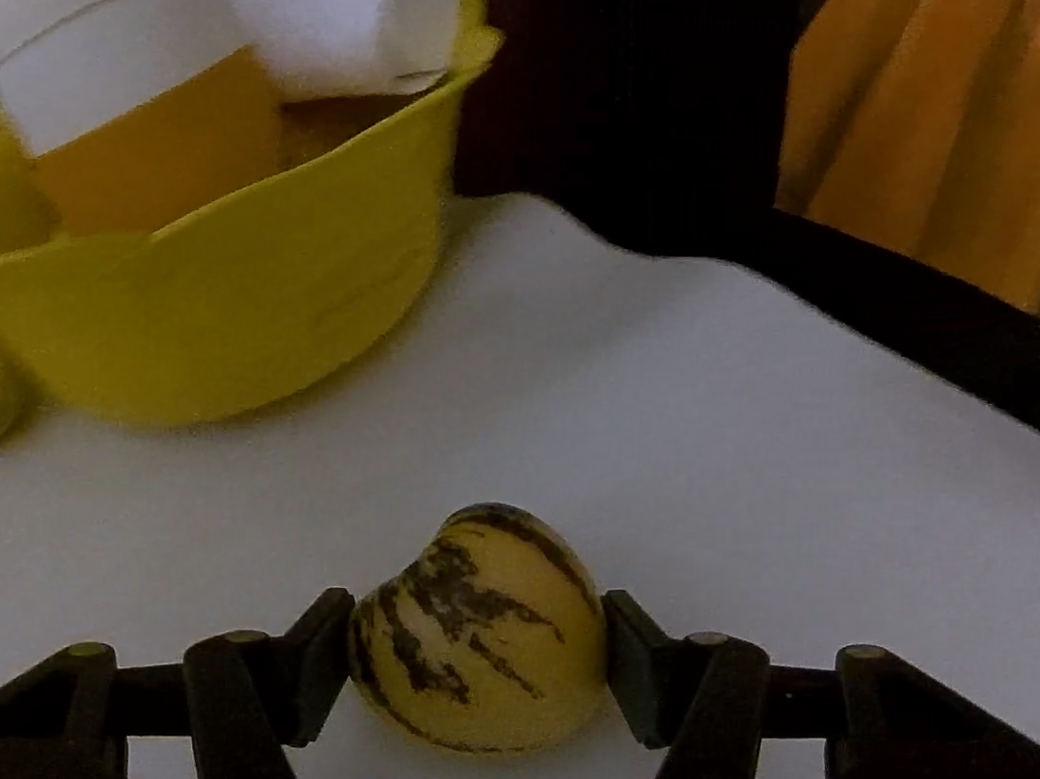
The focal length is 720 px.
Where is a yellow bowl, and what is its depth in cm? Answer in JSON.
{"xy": [214, 316], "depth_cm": 17.2}
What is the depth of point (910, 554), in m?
0.173
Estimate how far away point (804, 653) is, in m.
0.159
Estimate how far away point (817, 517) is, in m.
0.185
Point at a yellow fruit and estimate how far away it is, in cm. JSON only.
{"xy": [481, 647], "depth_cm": 11.7}
